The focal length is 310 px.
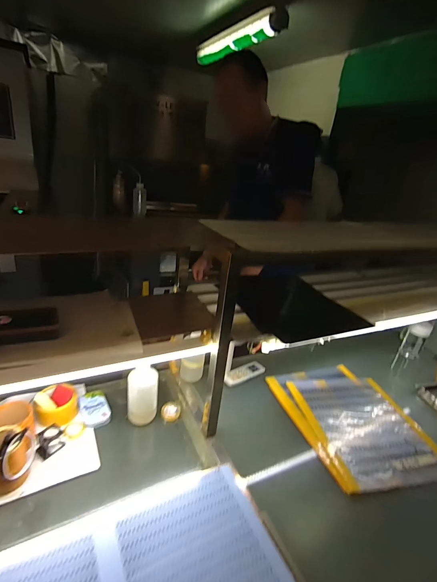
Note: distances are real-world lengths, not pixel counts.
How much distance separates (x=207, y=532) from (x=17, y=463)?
16.14 inches

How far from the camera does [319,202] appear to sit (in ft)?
7.495

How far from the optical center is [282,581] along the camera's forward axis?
549 millimetres

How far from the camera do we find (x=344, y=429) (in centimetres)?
92.1

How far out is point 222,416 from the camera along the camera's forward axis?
104.4 cm

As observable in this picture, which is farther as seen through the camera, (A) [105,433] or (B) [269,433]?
(B) [269,433]

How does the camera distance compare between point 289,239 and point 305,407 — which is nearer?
point 305,407

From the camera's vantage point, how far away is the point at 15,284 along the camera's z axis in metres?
1.464

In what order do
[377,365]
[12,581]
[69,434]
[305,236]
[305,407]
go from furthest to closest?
[377,365], [305,236], [305,407], [69,434], [12,581]

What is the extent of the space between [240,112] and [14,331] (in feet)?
3.636

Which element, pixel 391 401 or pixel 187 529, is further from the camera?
pixel 391 401

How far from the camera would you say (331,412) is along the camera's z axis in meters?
0.976

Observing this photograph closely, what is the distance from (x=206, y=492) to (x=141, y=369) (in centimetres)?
31.5

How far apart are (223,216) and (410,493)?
3.901 ft

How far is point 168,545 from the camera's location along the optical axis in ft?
1.913

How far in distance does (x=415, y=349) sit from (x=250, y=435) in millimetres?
872

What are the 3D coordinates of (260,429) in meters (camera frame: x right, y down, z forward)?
(0.140, 0.463, 1.024)

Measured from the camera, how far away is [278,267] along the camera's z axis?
1312mm

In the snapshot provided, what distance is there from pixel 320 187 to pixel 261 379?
1683 millimetres

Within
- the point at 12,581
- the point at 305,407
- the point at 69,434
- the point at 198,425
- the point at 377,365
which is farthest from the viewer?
the point at 377,365

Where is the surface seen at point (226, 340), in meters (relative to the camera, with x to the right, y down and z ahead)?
(0.019, 0.112, 0.691)

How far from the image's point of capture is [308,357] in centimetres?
162.7

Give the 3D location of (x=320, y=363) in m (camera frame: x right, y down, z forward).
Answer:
(0.535, 0.381, 1.606)
